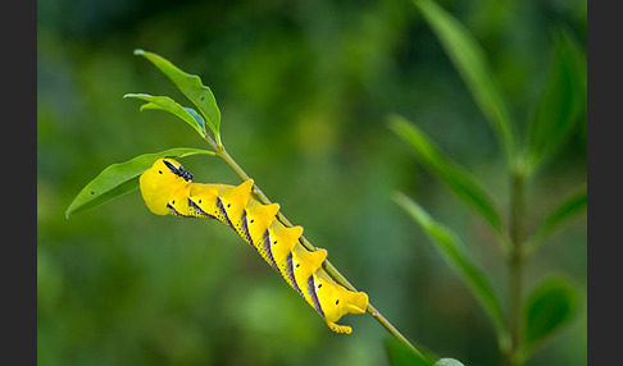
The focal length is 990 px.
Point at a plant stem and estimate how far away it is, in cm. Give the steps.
Position in the image: (310, 246)
Opposite edges: (205, 138), (421, 356)
Apparent span = sqrt((421 - 205)^2 + (356 - 138)^2) = 307 px
True span ≈ 11.3 cm
Depth = focal length * true span / apparent span = 990 * 11.3 / 307 = 36.4 cm
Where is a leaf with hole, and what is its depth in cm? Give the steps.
Position in the image: (190, 90)
Opposite edges: (142, 50), (219, 140)
Apparent span = sqrt((219 - 142)^2 + (140 - 50)^2) = 118 px
True span ≈ 4.4 cm
Depth = focal length * true span / apparent span = 990 * 4.4 / 118 = 36.9 cm
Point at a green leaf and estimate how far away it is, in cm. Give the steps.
Position in the image: (122, 178)
Opposite edges: (66, 211), (210, 151)
Apparent span = sqrt((210 - 66)^2 + (211 - 151)^2) = 156 px
True span ≈ 5.9 cm
Depth = focal length * true span / apparent span = 990 * 5.9 / 156 = 37.4 cm
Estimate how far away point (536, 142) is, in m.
0.483
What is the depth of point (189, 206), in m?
0.502
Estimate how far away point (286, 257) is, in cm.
46.3
